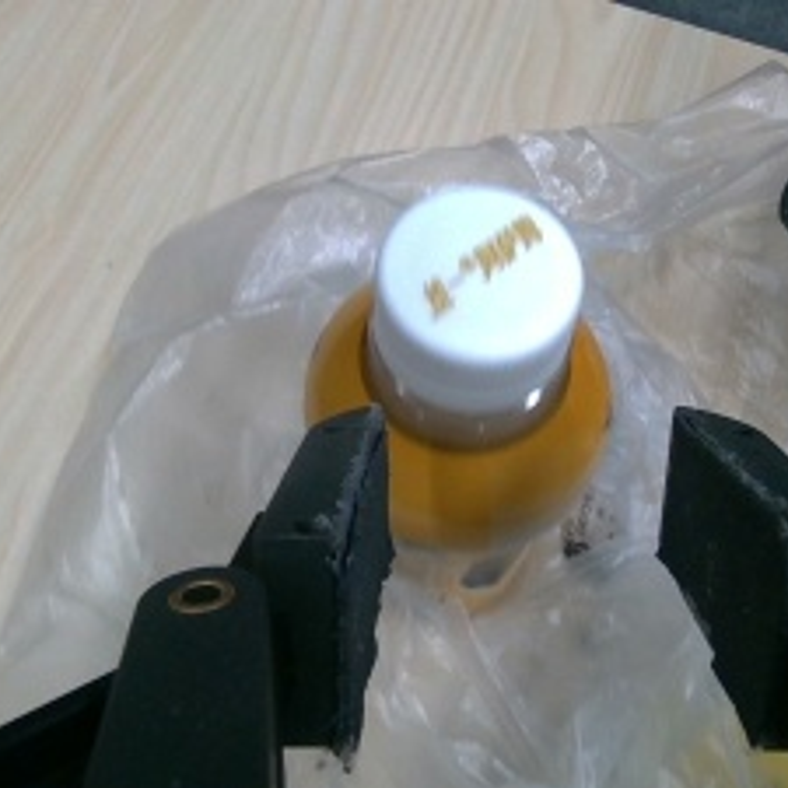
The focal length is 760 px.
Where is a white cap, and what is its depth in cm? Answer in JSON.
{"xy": [481, 257], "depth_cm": 10.7}
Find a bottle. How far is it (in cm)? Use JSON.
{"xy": [460, 341], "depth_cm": 10.3}
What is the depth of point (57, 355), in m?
0.28
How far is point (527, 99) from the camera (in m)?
0.33
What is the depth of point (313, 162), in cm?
31.4
